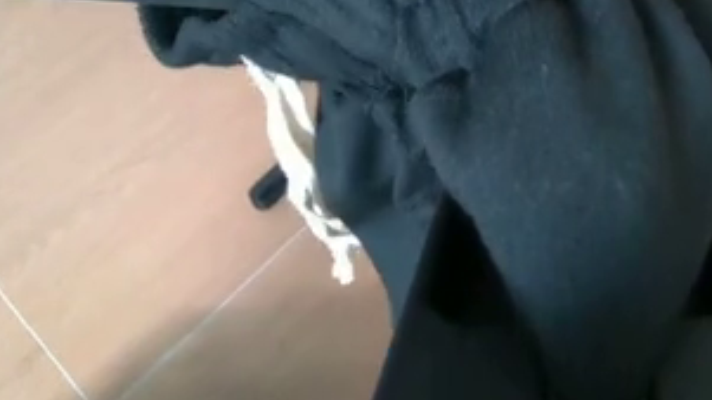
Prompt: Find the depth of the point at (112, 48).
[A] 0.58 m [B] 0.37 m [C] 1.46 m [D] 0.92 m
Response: C

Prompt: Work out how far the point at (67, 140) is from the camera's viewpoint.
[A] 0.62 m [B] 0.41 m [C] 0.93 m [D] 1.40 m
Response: D

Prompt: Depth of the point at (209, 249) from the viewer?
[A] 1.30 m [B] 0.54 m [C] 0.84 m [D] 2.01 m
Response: A

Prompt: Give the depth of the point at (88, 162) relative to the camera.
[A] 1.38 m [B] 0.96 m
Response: A

